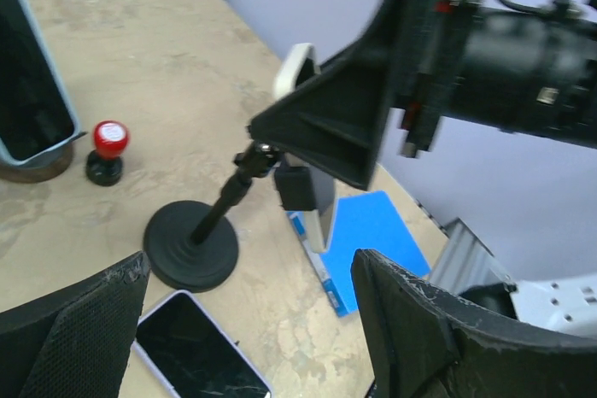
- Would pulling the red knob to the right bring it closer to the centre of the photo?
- Yes.
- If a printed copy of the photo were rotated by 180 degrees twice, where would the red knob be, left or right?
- Left.
